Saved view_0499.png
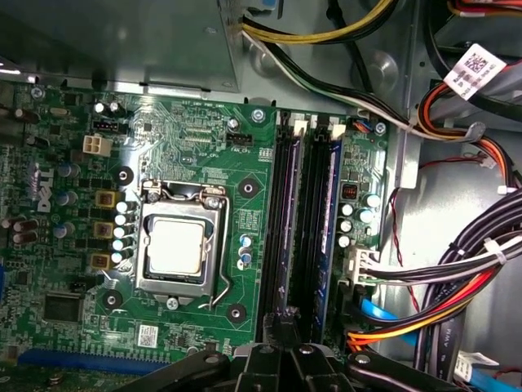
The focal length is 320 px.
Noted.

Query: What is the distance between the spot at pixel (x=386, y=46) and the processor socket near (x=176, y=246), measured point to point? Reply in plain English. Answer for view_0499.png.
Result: The distance from the spot at pixel (x=386, y=46) to the processor socket near (x=176, y=246) is 0.179 m.
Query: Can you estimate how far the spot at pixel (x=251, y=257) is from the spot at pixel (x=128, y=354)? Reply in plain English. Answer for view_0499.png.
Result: The spot at pixel (x=251, y=257) lies at a distance from the spot at pixel (x=128, y=354) of about 0.096 m.
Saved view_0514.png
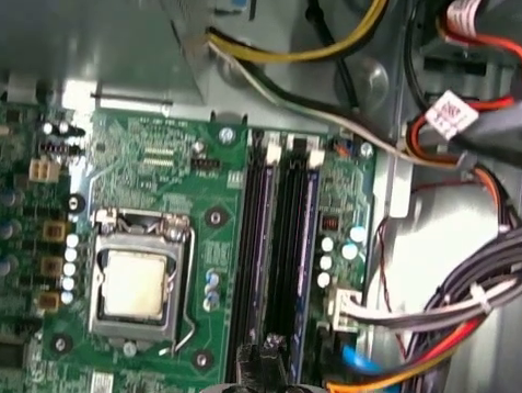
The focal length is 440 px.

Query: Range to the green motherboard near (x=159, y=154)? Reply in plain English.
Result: The green motherboard near (x=159, y=154) appears at a camera distance of 0.224 m.
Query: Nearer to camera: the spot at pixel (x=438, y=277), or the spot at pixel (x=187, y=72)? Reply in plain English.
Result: Between the spot at pixel (x=438, y=277) and the spot at pixel (x=187, y=72), the one closer to the camera is the spot at pixel (x=187, y=72).
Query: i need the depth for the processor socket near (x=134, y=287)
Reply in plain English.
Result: The processor socket near (x=134, y=287) sits 0.220 m from the camera.
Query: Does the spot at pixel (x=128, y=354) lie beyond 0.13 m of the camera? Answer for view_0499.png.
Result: yes
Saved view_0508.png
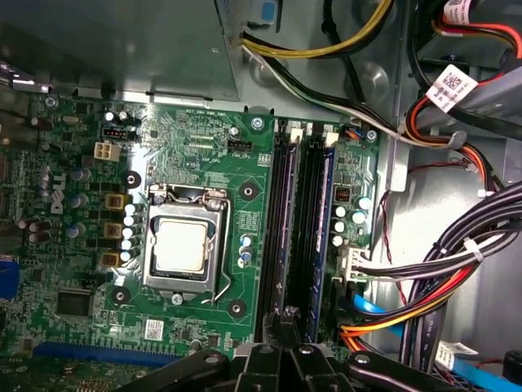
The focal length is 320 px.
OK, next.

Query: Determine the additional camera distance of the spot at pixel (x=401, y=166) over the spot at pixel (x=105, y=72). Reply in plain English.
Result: The depth gap between the spot at pixel (x=105, y=72) and the farther spot at pixel (x=401, y=166) is 0.028 m.
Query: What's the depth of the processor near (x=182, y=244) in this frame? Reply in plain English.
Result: The processor near (x=182, y=244) appears at a camera distance of 0.202 m.
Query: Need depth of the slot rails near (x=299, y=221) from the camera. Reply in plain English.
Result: The camera is separated from the slot rails near (x=299, y=221) by 0.200 m.
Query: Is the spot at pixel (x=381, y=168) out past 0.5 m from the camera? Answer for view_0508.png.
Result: no
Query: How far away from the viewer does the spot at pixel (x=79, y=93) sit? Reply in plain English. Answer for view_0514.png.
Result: The camera depth at the spot at pixel (x=79, y=93) is 0.222 m.
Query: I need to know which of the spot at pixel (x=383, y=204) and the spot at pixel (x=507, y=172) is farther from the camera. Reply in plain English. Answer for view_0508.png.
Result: Seen from the camera, of the spot at pixel (x=383, y=204) and the spot at pixel (x=507, y=172) the further one is the spot at pixel (x=383, y=204).
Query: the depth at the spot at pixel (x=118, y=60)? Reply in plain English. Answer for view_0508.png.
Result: The z-distance from the camera to the spot at pixel (x=118, y=60) is 0.164 m.
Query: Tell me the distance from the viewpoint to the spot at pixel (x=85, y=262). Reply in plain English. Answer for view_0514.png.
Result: The spot at pixel (x=85, y=262) is at a depth of 0.221 m.
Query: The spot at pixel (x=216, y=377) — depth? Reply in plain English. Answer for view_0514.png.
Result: The depth of the spot at pixel (x=216, y=377) is 0.229 m.
